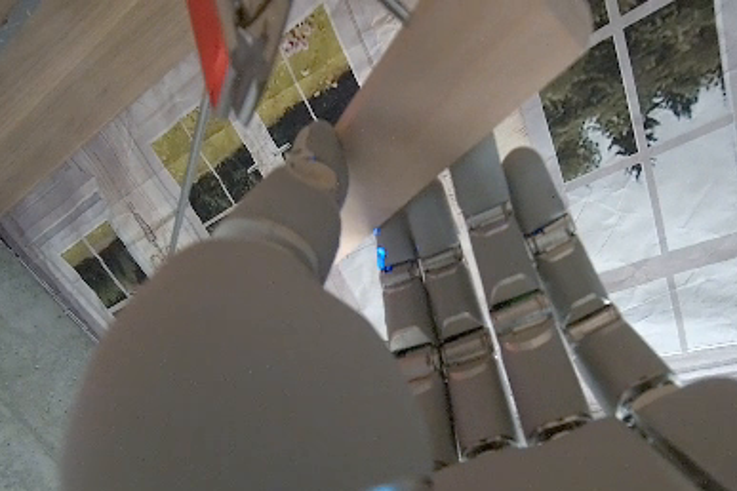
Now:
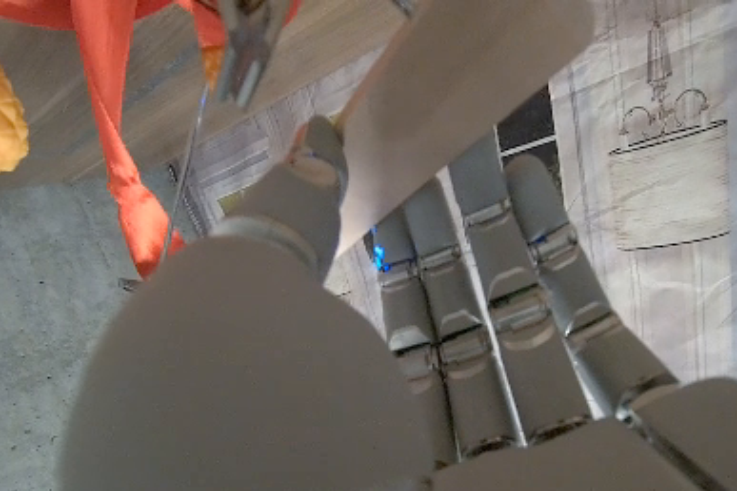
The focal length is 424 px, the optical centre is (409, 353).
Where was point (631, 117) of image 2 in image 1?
hidden
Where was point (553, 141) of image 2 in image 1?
hidden
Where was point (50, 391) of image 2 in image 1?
out of view
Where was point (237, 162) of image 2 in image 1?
[68, 211]
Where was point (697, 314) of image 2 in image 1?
hidden
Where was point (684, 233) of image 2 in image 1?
hidden
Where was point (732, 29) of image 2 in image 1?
out of view
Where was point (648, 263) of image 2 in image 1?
hidden
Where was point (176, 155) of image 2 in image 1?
out of view
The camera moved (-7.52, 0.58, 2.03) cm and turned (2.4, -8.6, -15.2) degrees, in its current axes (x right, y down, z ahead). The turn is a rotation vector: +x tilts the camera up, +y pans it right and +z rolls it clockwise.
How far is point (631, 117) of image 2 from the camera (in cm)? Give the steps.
Same point in image 1: hidden, so can't triangulate
Depth by eye ≈ 48.1 cm
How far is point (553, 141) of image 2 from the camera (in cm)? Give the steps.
Same point in image 1: hidden, so can't triangulate
Depth by eye ≈ 53.2 cm
